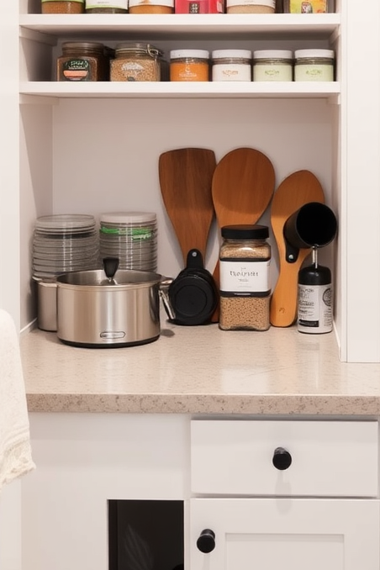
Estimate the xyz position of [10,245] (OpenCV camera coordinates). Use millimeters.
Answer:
(-257, -58, 1359)

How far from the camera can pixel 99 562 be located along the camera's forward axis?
6.22ft

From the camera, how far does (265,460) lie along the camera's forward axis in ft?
6.01

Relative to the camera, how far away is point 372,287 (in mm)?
1967

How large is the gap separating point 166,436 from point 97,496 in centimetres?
18

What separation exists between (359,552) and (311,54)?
3.36 ft

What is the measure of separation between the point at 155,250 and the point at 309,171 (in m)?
0.44

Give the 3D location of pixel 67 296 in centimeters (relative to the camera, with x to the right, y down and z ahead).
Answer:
(-27, 2, 209)

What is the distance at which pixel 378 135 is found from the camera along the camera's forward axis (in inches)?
75.2

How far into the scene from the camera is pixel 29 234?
2.26m

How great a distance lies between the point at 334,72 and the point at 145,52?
0.44 m

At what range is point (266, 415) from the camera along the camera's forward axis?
1823 millimetres

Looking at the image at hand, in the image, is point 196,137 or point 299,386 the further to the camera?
point 196,137

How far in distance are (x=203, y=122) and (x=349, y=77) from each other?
22.3 inches

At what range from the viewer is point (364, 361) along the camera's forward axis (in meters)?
1.98

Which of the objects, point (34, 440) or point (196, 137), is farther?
point (196, 137)

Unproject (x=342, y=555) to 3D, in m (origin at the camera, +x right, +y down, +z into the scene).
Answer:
(0.29, 0.51, 1.84)

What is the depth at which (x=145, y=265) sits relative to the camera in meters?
2.32

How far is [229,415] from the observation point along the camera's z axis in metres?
1.84

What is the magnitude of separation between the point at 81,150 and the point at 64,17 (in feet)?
1.56

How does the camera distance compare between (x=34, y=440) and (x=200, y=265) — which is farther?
(x=200, y=265)
